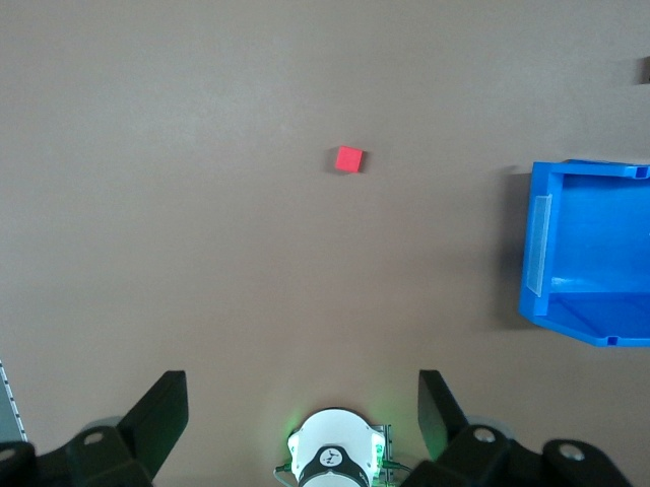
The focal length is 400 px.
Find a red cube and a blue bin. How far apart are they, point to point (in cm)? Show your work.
Red cube: pixel (348, 159), depth ≈ 60.8 cm
Blue bin: pixel (537, 244), depth ≈ 58.6 cm
Offset in the image plane ≈ 31.1 cm
Depth offset = 60.8 - 58.6 = 2.2 cm
Total distance = √(offset in the image plane² + depth offset²) = √(31.1² + 2.2²) = 31.2 cm
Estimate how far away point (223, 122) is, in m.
0.629
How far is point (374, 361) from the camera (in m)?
0.713
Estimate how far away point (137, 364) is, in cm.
75.0
